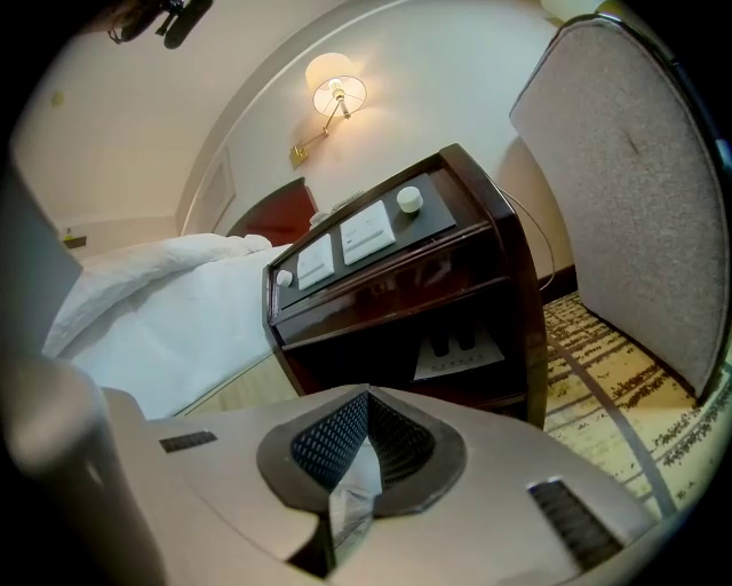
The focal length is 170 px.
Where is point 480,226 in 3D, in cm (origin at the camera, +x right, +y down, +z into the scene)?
(13.9, -8.7, 17.5)

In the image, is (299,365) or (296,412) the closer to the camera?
(296,412)

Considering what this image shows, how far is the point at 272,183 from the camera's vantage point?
2.936ft

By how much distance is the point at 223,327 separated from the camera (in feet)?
1.05

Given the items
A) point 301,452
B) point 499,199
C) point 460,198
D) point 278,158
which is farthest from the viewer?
point 278,158

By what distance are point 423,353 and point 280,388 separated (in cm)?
39.3

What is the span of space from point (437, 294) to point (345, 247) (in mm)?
156

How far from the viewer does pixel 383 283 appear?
243 millimetres

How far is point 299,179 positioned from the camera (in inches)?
31.85

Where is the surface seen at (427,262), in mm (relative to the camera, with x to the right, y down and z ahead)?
(79, -46, 212)

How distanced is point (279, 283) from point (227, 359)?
20.9 centimetres

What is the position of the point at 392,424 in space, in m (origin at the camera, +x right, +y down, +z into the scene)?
(0.013, 0.061, 0.073)

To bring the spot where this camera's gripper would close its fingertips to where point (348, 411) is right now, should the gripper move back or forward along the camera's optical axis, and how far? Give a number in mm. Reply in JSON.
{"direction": "back", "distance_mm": 29}

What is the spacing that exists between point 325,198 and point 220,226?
1.22m

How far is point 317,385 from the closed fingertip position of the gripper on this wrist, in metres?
0.38

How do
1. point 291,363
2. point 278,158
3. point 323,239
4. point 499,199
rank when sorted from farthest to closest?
point 278,158
point 291,363
point 323,239
point 499,199

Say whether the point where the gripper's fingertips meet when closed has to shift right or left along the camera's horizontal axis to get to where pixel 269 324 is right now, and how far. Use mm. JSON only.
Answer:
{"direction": "left", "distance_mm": 216}

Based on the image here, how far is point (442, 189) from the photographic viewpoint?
21.3cm

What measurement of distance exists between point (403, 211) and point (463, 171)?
10.4cm

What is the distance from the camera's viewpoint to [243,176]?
98.8cm

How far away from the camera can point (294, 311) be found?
12.92 inches

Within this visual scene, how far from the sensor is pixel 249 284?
1.350ft

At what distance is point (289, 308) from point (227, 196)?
1.56 meters

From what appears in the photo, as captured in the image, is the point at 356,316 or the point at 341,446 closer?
the point at 341,446

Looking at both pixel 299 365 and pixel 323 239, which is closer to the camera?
pixel 323 239

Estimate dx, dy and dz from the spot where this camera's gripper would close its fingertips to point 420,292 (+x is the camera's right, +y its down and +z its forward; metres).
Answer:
(0.081, -0.061, 0.118)

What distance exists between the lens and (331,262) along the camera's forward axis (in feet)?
0.97
